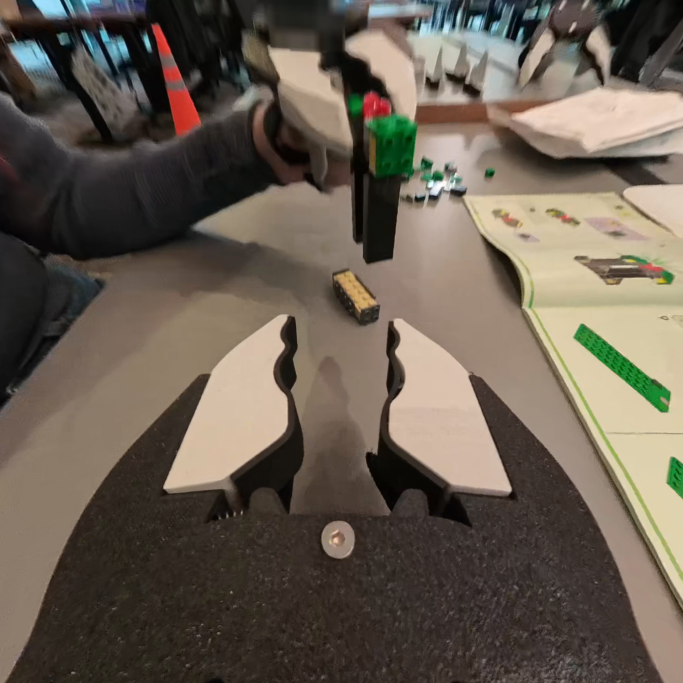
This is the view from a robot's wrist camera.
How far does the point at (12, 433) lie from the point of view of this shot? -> roughly 17.7 cm
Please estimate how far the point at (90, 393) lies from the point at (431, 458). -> roughly 22.8 cm
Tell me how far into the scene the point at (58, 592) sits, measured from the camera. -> roughly 4.6 cm
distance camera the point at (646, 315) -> roughly 21.6 cm
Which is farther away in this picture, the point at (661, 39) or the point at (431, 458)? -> the point at (661, 39)
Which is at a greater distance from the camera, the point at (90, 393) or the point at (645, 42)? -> the point at (645, 42)
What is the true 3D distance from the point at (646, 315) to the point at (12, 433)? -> roughly 44.1 cm
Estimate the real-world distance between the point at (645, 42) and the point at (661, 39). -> roughly 9.3 cm
